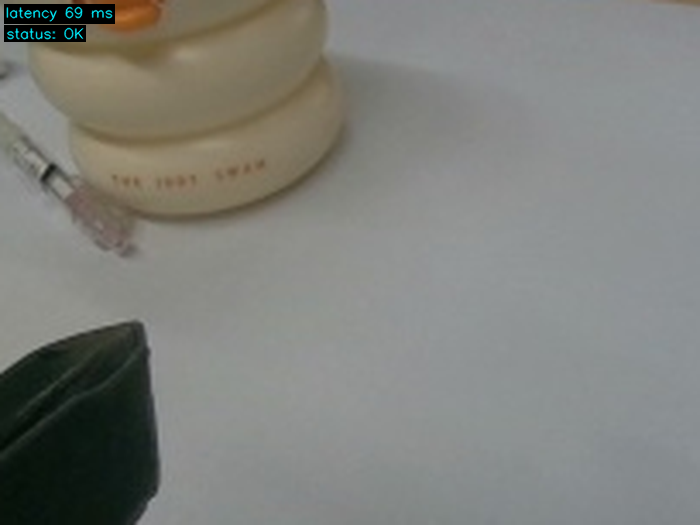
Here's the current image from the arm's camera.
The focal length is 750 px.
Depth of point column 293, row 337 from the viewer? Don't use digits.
twenty-three centimetres
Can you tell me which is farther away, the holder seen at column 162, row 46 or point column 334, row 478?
the holder seen at column 162, row 46
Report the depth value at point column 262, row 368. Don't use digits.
twenty-two centimetres
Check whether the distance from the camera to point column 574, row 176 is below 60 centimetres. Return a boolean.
true
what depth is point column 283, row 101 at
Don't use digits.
twenty-six centimetres
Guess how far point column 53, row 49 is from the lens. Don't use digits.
twenty-five centimetres
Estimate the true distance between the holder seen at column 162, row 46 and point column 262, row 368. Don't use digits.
ten centimetres
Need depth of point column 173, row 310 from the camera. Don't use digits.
twenty-five centimetres
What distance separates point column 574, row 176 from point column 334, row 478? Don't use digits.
fourteen centimetres
